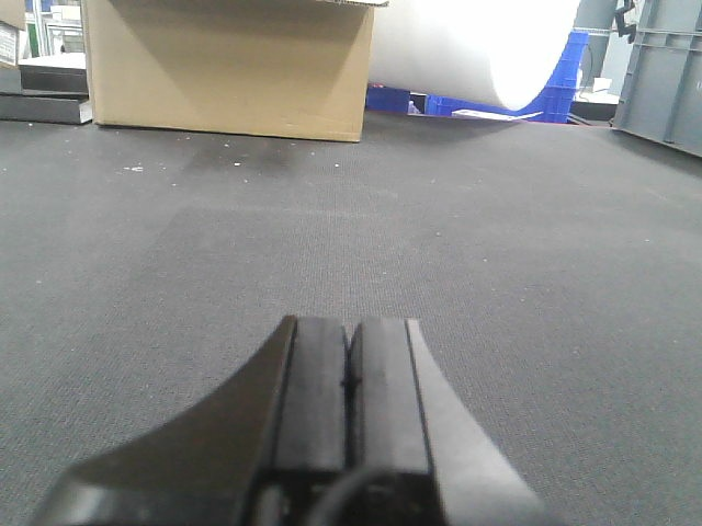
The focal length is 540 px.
1. how much deeper in the frame is the point at [384, 163] than the point at [632, 317]
In cm, please. Number only.
40.0
2. The point at [205, 195] — depth? In cm, please. Number only.
62.7
3. What is the distance between the camera and the point at [442, 395]? In cm, please. Number only.
8.8
4. Okay, the point at [428, 212] versus the point at [534, 79]: which one's closer to the camera?
point at [428, 212]
5. How far from the camera would you say the point at [484, 288] is? In cm, please. Number only.
45.8
6. Q: distance between the point at [384, 163] and the point at [534, 79]? In cm, please. Number only.
56.0
7. What is the true 3D distance from the point at [632, 317] to the point at [484, 288]? In cm, please. Number only.
11.4
